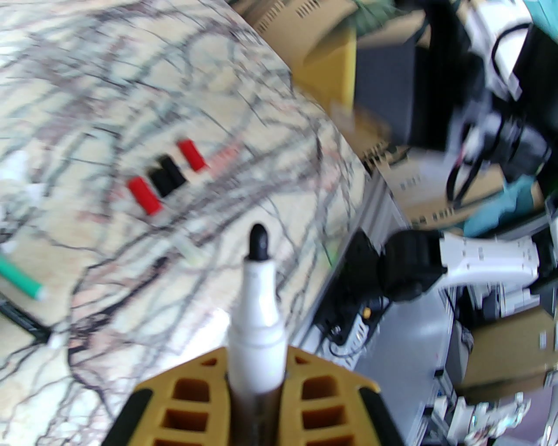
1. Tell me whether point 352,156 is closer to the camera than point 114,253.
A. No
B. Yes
A
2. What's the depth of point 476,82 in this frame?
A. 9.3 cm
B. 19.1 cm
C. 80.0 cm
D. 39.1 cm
A
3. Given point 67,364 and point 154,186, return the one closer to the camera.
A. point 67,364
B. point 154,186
A
